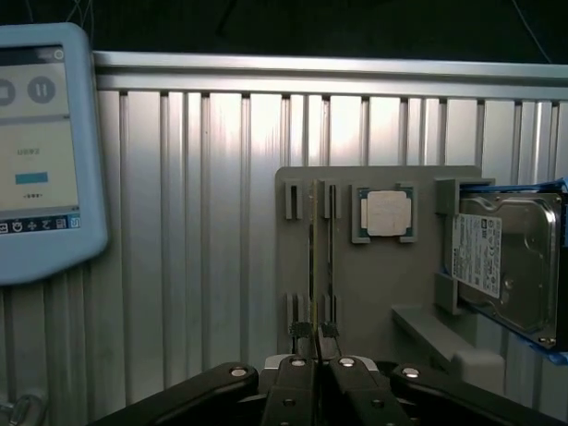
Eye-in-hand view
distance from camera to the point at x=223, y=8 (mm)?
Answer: Roughly 1103 mm.
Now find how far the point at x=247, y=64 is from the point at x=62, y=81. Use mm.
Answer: Roughly 167 mm.
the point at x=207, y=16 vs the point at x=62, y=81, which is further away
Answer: The point at x=207, y=16.
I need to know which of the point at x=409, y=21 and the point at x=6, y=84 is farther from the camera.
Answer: The point at x=409, y=21.
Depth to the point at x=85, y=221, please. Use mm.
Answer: Roughly 327 mm.
